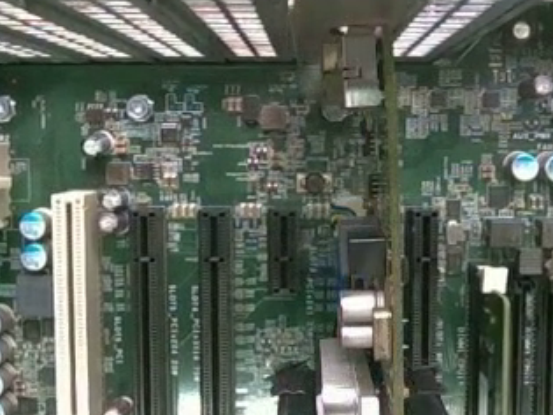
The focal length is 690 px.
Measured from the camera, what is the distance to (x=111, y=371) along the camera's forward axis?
21.5 centimetres

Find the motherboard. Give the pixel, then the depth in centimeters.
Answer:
(262, 138), 20.7 centimeters

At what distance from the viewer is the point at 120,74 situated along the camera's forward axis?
0.682 ft

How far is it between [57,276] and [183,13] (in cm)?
10.4

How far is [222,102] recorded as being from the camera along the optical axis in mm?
207

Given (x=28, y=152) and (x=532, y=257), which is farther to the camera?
(x=28, y=152)

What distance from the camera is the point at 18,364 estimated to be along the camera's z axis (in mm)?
217

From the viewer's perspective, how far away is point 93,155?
20.0cm

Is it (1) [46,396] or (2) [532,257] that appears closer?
(2) [532,257]

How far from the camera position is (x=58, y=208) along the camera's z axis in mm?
198

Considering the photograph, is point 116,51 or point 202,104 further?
point 202,104

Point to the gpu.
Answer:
(394,257)

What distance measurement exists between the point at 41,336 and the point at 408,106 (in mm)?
131

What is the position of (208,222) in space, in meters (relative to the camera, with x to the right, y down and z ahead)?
(-0.019, 0.004, 0.198)

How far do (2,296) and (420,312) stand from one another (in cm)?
12.7

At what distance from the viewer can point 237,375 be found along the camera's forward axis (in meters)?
0.214

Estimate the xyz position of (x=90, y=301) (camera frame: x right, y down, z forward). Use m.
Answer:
(-0.054, 0.027, 0.205)

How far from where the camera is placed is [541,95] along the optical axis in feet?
0.625

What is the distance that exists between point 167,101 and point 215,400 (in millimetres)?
91
